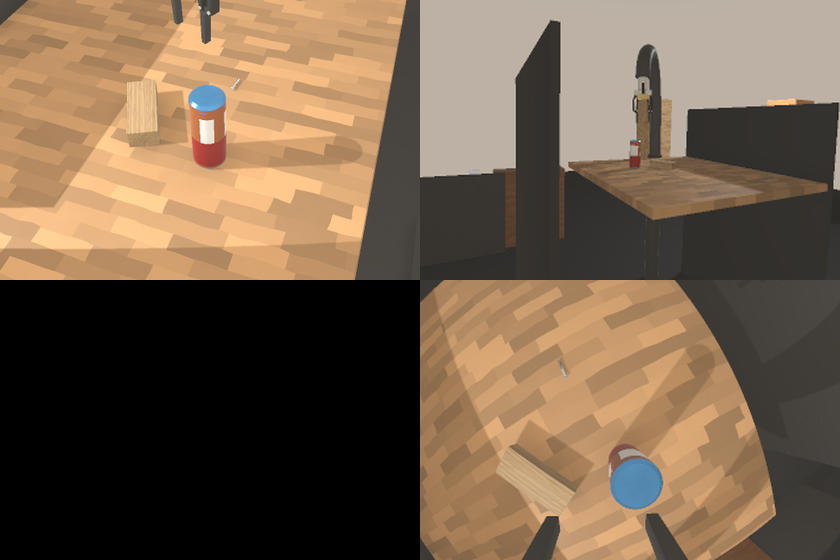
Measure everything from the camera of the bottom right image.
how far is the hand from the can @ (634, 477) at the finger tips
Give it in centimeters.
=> About 9.2 centimeters.
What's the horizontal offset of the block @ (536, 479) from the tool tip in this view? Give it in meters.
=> 0.097 meters to the left.
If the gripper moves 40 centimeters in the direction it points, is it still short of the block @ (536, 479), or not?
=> No.
